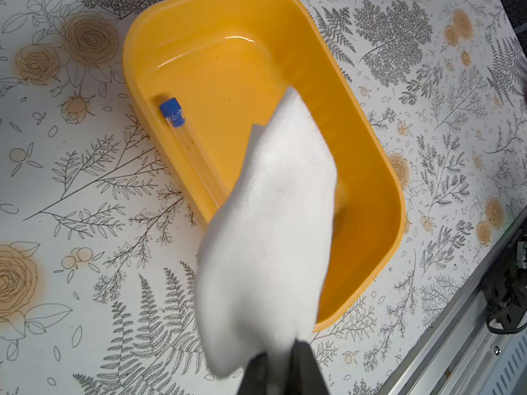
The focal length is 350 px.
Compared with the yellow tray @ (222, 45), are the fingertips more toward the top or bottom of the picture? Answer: The fingertips are closer to the bottom edge than the yellow tray @ (222, 45).
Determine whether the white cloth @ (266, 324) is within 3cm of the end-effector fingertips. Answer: Yep
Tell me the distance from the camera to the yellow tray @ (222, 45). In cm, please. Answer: Roughly 32.1cm from the viewpoint.
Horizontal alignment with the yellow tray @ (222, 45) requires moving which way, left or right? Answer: The yellow tray @ (222, 45)? left.
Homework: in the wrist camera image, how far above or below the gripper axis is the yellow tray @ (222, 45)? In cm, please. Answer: Estimate: 3.2cm up.
